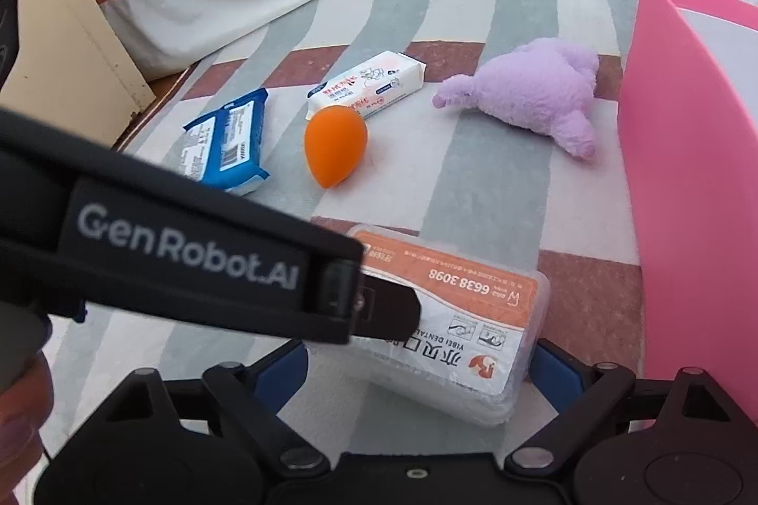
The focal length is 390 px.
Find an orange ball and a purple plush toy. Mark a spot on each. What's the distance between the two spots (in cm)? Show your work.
Orange ball: pixel (337, 131), depth ≈ 21.8 cm
Purple plush toy: pixel (539, 86), depth ≈ 20.7 cm
Difference across the image ≈ 12.2 cm
Depth difference = 21.8 − 20.7 = 1.1 cm
Total distance = √(difference across the image² + depth difference²) = √(12.2² + 1.1²) = 12.2 cm
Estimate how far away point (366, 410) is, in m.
0.165
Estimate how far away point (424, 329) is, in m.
0.123
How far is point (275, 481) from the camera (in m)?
0.055
